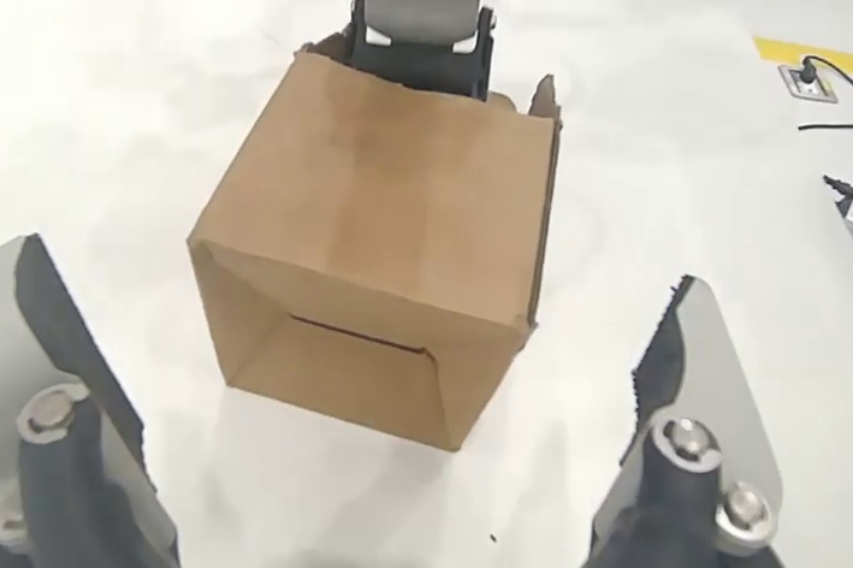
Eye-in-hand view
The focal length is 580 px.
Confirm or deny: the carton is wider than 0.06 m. Yes.
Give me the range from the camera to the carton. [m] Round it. ~0.14 m.
